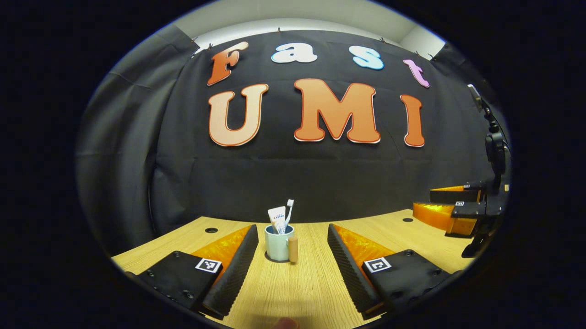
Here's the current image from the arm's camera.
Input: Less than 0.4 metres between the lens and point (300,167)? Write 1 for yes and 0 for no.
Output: 0
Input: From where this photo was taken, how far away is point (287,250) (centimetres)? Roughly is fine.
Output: Estimated at 33 centimetres.
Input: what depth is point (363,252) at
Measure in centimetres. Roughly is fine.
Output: I'd say 8 centimetres.
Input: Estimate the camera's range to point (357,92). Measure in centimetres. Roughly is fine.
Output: Approximately 51 centimetres.
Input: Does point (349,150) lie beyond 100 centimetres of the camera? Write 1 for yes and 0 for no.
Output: 0
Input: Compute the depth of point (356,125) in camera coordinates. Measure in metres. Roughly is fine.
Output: It's 0.53 metres away.
